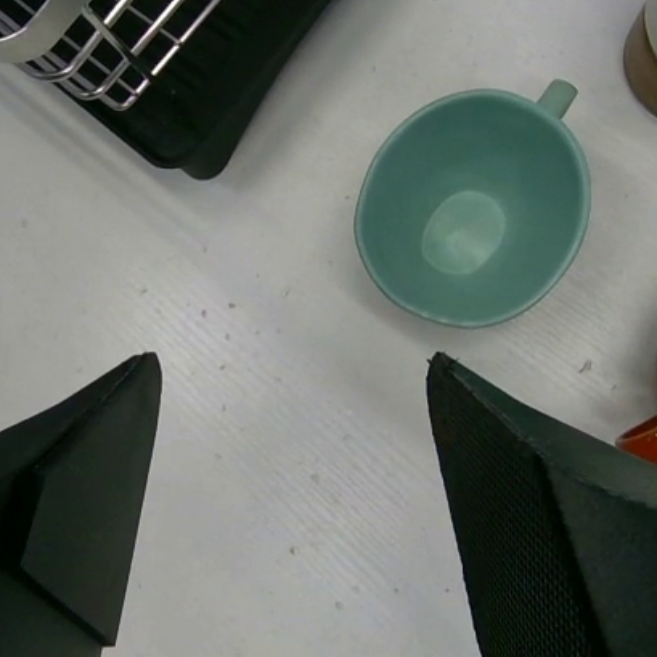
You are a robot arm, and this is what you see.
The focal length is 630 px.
Measure the width of the teal-green mug from the image. No need to be exact. 9 cm.
